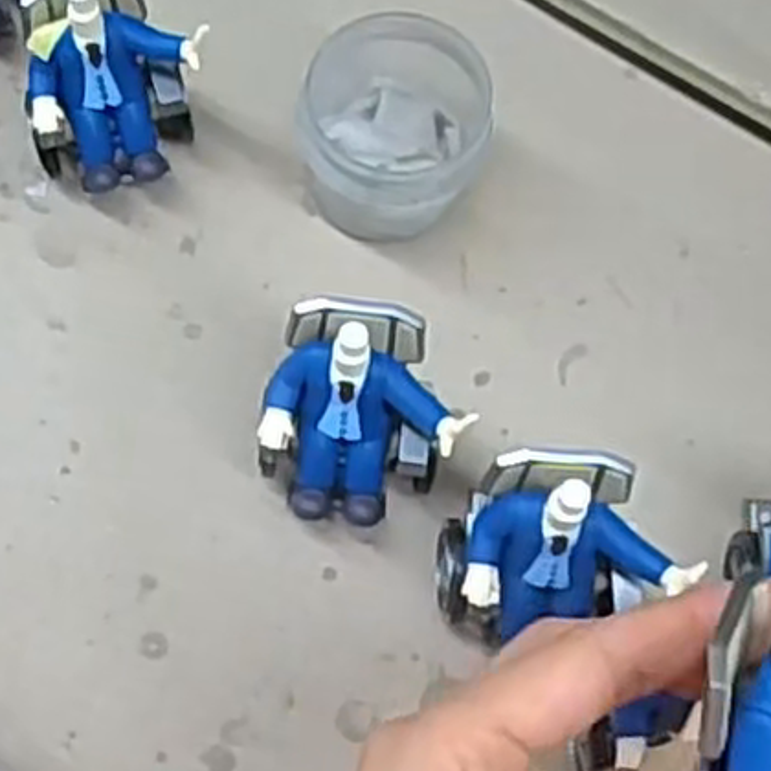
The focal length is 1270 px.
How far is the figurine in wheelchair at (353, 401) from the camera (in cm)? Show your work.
Edge pixels: (366, 304), (366, 527)
Actual span ≈ 5.9 cm
Span in the image = 527 - 304 = 223 px
Distance = focal length * actual span / span in the image = 1270 * 5.9 / 223 = 33.6 cm
